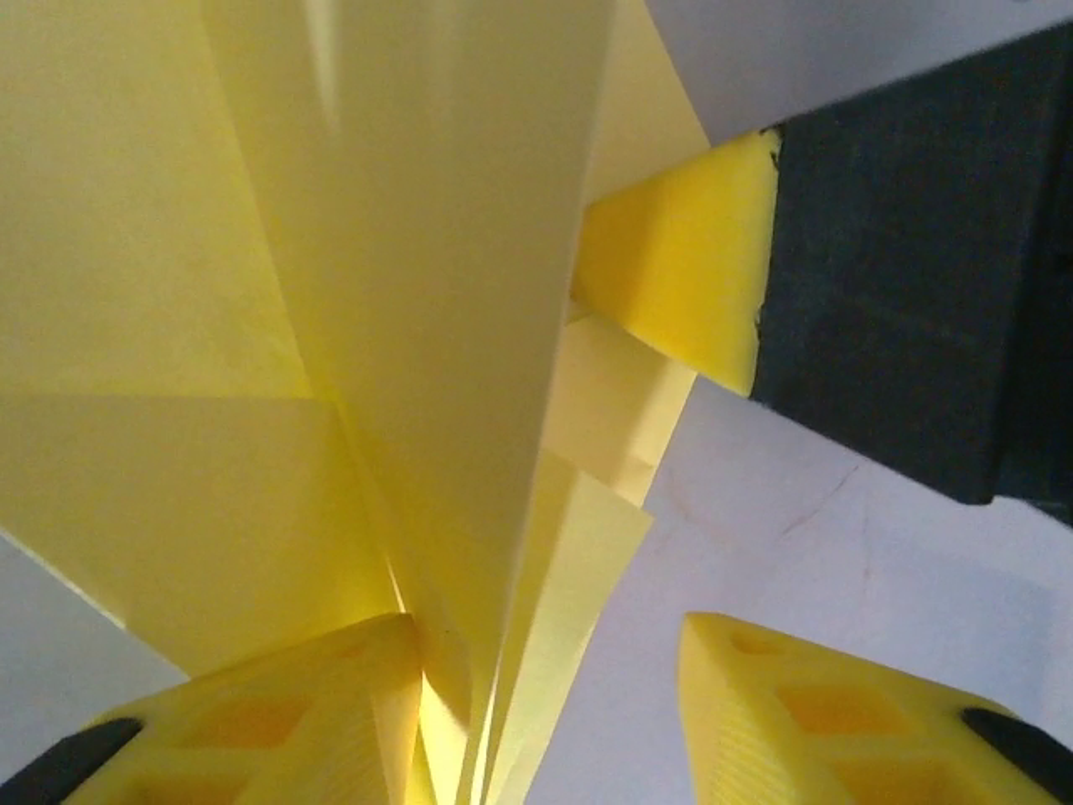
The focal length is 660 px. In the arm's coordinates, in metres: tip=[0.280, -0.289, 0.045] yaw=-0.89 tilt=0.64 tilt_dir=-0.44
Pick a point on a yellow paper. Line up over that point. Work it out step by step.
Yellow paper: pixel (207, 519)
Spot straight below the gripper: (460, 576)
Gap right in the picture ~ -0.039 m
Gap up in the picture ~ 0.020 m
Picture right, in the arm's axes = (cos(yaw), sin(yaw)) = (cos(-0.89), sin(-0.89)) = (0.629, -0.777)
Picture up, in the arm's axes = (-sin(yaw), cos(yaw)) = (0.777, 0.629)
Move = gap right * picture right + gap up * picture up = -0.039 * (0.629, -0.777) + 0.020 * (0.777, 0.629) = (-0.009, 0.043) m
Target = tip + move = (0.280, -0.289) + (-0.009, 0.043) = (0.271, -0.246) m
Distance to move = sqrt((-0.009)**2 + 0.043**2) = 0.044 m
Already lined up (within 0.02 m)? 0.044 >= 0.02, so no
